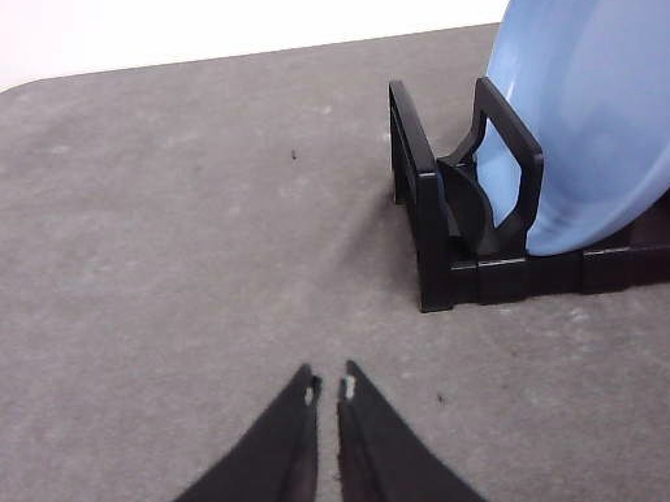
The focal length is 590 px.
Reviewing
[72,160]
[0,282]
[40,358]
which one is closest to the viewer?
[40,358]

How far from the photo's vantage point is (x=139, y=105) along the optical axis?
1.936ft

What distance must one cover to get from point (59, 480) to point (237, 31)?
0.559 metres

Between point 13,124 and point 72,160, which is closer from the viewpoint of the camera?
point 72,160

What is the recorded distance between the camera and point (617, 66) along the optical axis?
0.289 meters

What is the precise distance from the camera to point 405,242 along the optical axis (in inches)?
13.84

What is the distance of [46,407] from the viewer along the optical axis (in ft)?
0.904

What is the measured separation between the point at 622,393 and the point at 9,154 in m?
0.517

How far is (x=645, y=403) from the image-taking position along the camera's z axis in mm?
242

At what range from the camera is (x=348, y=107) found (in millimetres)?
529

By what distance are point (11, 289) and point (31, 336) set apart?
0.054m

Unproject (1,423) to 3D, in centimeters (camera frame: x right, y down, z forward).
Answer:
(-15.2, 7.9, 27.1)

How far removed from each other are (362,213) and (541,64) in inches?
5.58

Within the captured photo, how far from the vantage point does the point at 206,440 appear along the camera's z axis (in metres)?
0.251

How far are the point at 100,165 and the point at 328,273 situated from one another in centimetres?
25.5

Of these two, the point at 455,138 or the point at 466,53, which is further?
the point at 466,53

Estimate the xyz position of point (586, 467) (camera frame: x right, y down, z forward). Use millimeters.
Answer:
(93, 80, 222)

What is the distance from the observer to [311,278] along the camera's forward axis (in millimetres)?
332

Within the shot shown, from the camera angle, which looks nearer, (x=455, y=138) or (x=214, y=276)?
(x=214, y=276)

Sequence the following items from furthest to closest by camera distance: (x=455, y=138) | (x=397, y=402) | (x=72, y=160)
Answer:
(x=72, y=160) > (x=455, y=138) > (x=397, y=402)

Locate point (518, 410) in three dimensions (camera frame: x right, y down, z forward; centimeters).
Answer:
(7.5, 6.6, 24.6)

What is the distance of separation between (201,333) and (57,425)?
7.6 cm

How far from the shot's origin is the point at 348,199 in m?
0.398
